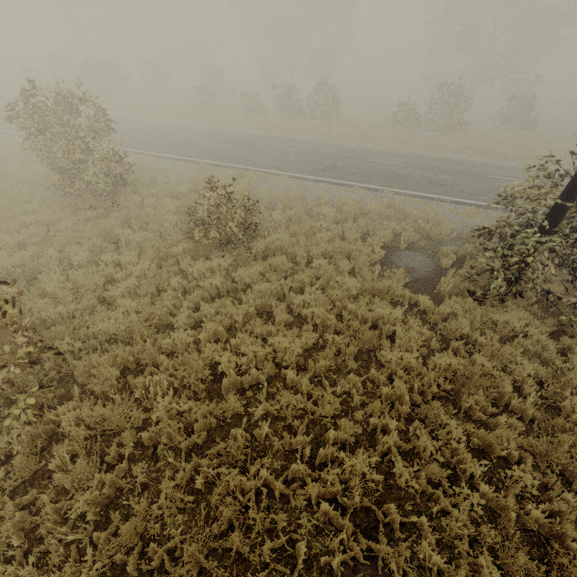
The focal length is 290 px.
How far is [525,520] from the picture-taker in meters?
3.75

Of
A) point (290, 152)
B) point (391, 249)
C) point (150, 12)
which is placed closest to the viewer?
point (391, 249)

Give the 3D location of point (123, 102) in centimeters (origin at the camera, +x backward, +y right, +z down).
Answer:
(-2525, -1440, -1629)

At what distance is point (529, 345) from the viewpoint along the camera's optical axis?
599 centimetres

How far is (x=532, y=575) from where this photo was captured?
11.4 feet

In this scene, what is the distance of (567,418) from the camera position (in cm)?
467

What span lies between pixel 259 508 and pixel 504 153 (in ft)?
74.9

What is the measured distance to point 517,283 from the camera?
21.4 ft

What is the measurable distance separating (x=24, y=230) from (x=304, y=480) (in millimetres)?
10369

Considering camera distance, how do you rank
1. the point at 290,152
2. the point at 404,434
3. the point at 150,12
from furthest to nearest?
the point at 150,12
the point at 290,152
the point at 404,434

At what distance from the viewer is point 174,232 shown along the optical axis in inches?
342

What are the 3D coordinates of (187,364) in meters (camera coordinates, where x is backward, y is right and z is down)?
(-5.32, -1.87, 1.40)

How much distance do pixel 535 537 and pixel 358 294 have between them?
4902mm

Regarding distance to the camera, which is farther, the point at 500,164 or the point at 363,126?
the point at 363,126

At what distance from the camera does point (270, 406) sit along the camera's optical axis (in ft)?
16.3

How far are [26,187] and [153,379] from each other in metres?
10.3

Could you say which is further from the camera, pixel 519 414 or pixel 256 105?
pixel 256 105

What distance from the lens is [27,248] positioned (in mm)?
7629

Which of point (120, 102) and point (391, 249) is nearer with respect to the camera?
point (391, 249)
